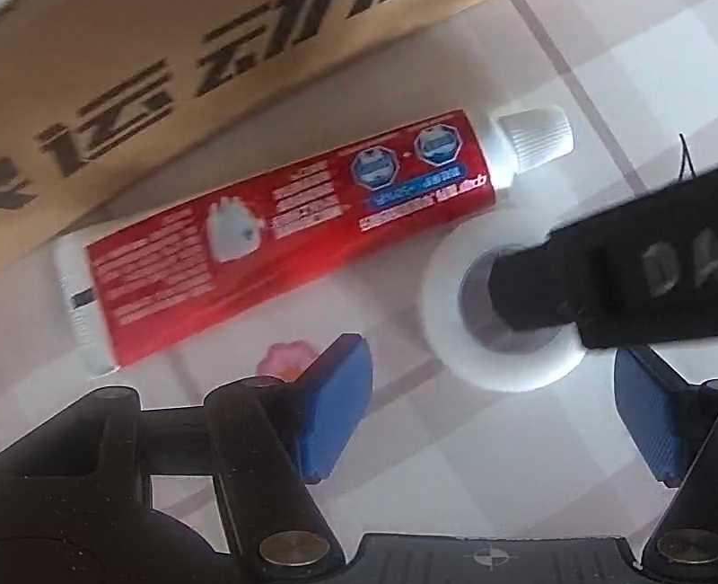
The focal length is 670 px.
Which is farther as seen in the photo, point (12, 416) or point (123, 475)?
point (12, 416)

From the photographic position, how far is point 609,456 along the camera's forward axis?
0.182 meters

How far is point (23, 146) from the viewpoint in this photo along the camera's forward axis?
124 mm

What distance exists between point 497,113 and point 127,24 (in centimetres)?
11.9

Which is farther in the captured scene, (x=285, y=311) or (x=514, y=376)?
(x=285, y=311)

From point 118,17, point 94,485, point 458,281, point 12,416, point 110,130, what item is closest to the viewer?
point 94,485

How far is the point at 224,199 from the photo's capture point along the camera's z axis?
0.175m

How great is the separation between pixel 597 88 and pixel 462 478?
0.405 feet

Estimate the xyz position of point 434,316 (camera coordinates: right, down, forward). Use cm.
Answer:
(1.9, 0.6, 16.6)

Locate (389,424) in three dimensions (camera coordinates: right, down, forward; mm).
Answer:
(8, 37, 186)

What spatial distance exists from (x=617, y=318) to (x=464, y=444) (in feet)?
0.361

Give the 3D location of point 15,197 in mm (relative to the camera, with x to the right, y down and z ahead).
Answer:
(-83, -19, 145)

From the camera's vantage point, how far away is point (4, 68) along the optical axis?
9.5 centimetres

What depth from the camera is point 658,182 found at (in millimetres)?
187

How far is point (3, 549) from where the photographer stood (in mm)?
64

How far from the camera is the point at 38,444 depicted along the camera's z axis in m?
0.087

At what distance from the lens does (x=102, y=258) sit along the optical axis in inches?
7.23

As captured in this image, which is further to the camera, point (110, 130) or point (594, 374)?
point (594, 374)

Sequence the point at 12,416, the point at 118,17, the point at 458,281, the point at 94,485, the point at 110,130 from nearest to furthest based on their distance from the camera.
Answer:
the point at 94,485, the point at 118,17, the point at 110,130, the point at 458,281, the point at 12,416

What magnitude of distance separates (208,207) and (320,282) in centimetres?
3.8

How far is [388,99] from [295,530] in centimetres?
14.7

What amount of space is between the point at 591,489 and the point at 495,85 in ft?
0.404

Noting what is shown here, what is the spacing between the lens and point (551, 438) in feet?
0.603
